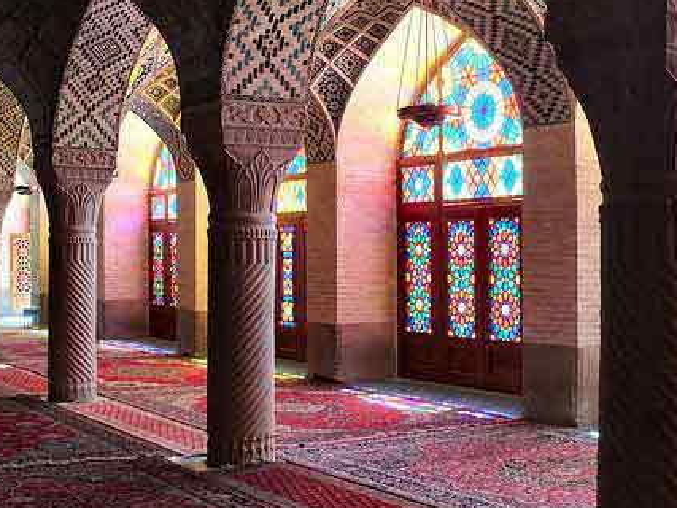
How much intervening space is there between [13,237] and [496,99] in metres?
15.2

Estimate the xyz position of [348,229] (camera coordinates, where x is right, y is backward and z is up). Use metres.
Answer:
(0.12, -11.59, 0.28)

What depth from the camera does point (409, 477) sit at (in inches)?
260

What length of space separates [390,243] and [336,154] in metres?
1.26

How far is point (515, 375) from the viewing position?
34.1 feet

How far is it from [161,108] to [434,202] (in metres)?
4.97

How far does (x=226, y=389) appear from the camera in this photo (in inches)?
260

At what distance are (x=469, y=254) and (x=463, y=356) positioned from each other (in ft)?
3.62

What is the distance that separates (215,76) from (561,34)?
124 inches

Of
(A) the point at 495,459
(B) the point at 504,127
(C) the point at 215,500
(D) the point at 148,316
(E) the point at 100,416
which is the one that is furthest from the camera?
(D) the point at 148,316

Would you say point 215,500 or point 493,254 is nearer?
point 215,500

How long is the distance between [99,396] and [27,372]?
106 inches

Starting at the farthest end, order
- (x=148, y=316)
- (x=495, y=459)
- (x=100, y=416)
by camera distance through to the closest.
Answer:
(x=148, y=316), (x=100, y=416), (x=495, y=459)

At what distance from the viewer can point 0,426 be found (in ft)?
27.4

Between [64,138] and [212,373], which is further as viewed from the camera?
[64,138]

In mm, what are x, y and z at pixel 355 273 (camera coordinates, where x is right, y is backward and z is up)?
(190, -11626, -227)

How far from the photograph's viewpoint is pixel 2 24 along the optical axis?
31.1 ft

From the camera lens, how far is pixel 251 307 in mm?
6610

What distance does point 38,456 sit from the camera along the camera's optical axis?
707cm

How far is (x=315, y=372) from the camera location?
38.6 feet

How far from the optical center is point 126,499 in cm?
584

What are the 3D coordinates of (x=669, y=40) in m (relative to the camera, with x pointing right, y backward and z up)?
(1.16, -3.56, 0.75)

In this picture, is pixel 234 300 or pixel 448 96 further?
pixel 448 96
